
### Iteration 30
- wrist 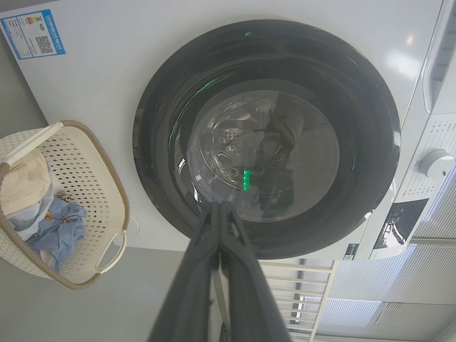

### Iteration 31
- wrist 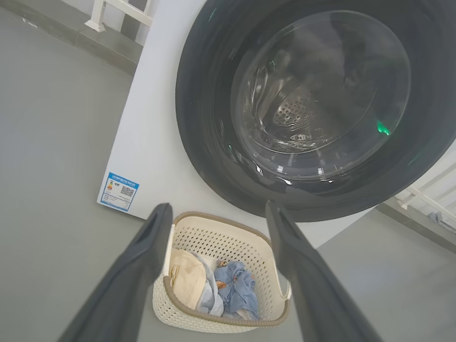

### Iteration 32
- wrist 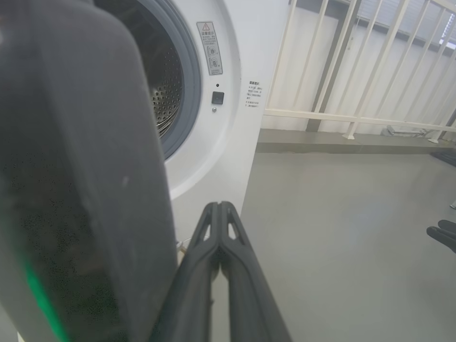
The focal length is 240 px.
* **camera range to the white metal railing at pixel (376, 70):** 1.40 m.
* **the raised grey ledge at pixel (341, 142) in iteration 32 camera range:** 1.61 m.
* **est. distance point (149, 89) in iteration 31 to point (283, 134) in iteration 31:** 0.28 m.
